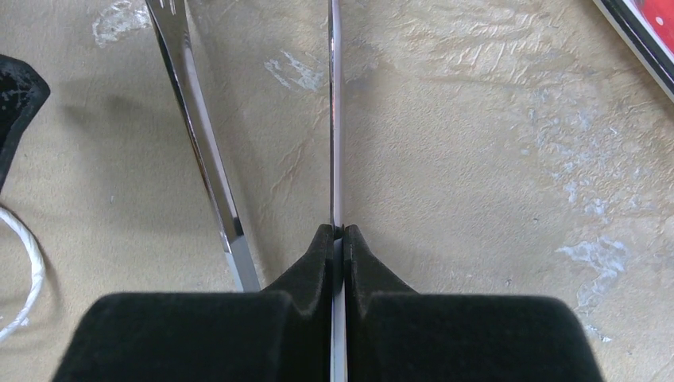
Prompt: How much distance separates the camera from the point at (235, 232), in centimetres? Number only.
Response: 15.8

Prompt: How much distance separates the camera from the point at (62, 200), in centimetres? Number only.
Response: 15.7

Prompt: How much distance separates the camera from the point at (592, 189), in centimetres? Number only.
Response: 15.0

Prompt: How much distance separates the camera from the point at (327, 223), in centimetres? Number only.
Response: 15.6

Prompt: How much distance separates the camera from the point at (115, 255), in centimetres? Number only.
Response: 16.1

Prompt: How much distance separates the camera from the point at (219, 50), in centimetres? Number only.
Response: 14.3

